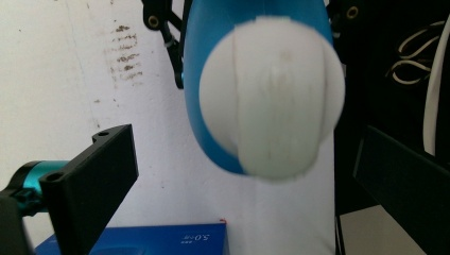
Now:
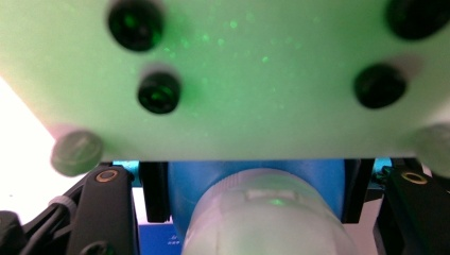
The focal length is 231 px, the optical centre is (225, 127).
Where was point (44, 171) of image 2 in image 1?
hidden
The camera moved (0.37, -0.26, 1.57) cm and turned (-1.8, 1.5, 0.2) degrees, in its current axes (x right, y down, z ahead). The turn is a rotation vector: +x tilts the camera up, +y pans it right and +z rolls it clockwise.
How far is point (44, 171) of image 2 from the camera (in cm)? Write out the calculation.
Same point in image 1: hidden, so can't triangulate
Depth ≈ 29.2 cm
